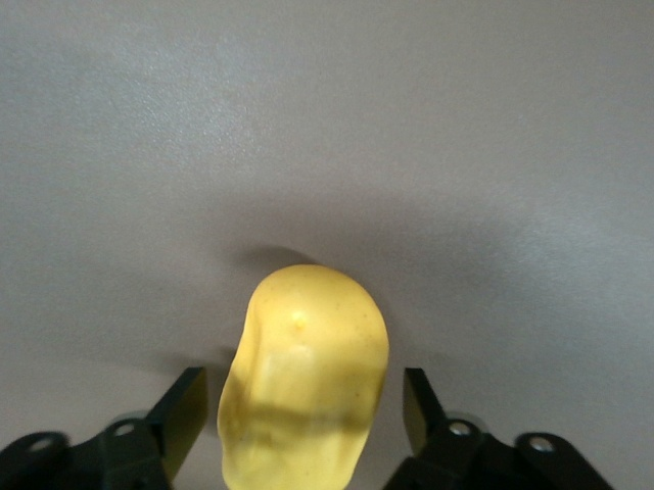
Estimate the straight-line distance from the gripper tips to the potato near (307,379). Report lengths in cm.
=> My estimate: 5.0 centimeters.
